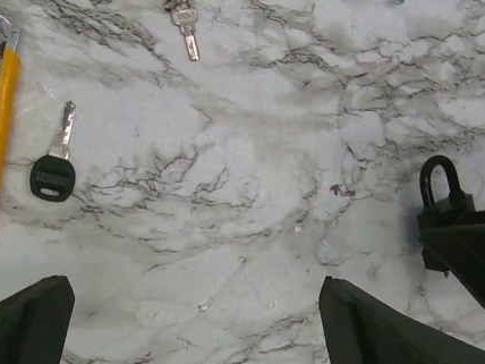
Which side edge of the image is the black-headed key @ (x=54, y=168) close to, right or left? left
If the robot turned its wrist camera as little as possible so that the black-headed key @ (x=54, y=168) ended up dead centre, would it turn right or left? left
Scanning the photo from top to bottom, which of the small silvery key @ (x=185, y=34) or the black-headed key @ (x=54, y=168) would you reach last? the black-headed key
